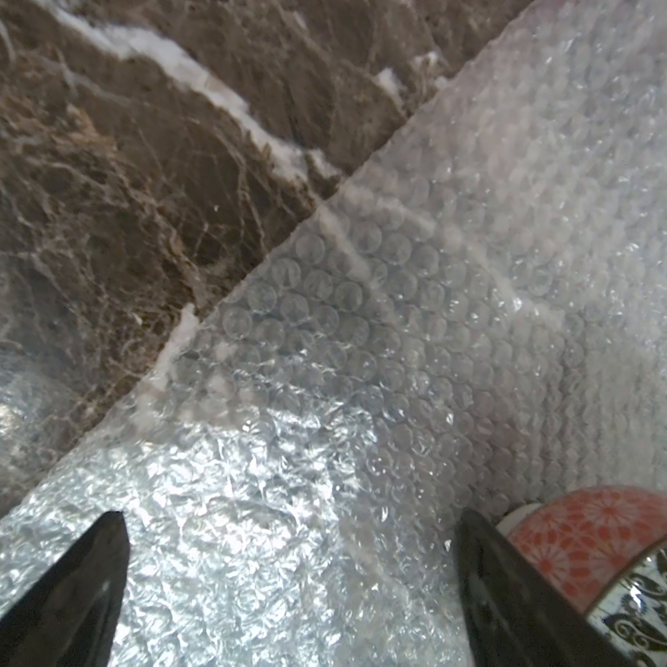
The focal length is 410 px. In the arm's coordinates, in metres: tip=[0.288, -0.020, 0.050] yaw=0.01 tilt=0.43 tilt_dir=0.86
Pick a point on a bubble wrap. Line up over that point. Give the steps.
Bubble wrap: at (533, 319)
Where the gripper would land: (252, 449)
Error right in the picture ≈ 0.112 m
Error up in the picture ≈ 0.035 m
Picture right, in the arm's axes = (cos(yaw), sin(yaw)) = (cos(0.01), sin(0.01)) = (1.000, 0.010)
Picture up, in the arm's axes = (-sin(yaw), cos(yaw)) = (-0.010, 1.000)
Move = error right · picture right + error up · picture up = 0.112 · (1.000, 0.010) + 0.035 · (-0.010, 1.000) = (0.112, 0.036) m
Target = tip + move = (0.288, -0.020) + (0.112, 0.036) = (0.400, 0.016) m
Distance to move = √(0.112² + 0.036²) = 0.118 m
Lined up already (within 0.02 m)? 0.118 ≥ 0.02, so no
